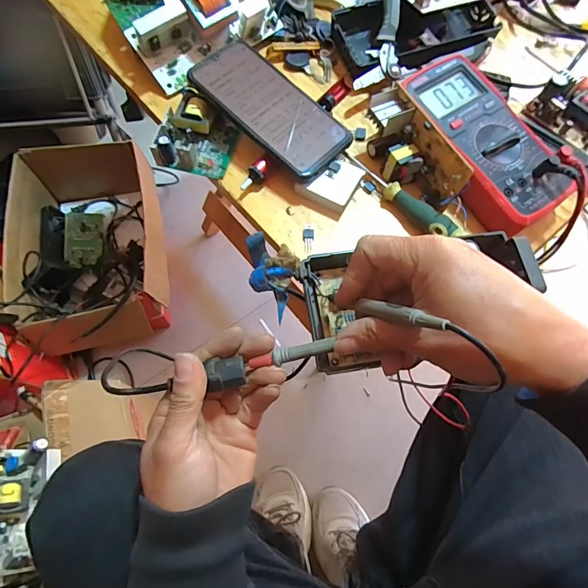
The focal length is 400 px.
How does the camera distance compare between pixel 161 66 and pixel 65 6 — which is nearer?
pixel 161 66

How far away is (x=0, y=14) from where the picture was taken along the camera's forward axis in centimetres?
75.7

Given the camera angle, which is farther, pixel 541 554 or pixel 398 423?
pixel 398 423

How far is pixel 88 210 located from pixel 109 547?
34.04 inches

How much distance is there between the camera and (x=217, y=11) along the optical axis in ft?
1.375

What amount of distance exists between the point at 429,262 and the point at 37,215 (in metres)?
0.911

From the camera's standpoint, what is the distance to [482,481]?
45.2cm

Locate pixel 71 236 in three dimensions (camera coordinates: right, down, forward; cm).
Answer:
(-50.5, -13.0, 90.0)

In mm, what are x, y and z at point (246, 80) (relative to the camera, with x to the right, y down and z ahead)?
(-48, -214, 397)

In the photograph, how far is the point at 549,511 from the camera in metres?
0.407

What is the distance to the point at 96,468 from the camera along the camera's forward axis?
0.317 m

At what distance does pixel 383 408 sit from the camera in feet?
2.756

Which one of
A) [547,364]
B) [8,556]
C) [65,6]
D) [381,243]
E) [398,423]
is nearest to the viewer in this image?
[547,364]

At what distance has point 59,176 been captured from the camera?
0.927 metres

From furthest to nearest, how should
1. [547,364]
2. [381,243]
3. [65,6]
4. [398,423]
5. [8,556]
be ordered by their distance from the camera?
[398,423] > [65,6] > [8,556] > [381,243] > [547,364]

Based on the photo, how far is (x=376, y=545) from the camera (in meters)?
0.593

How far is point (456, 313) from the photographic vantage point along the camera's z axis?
220 mm

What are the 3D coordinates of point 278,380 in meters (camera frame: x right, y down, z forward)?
(-0.011, 0.062, 0.285)

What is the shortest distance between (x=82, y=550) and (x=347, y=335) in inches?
9.63

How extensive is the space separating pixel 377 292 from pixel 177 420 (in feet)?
0.532

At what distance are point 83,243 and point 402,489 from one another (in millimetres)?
822

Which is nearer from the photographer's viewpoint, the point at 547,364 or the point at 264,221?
the point at 547,364

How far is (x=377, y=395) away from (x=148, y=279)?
525 millimetres
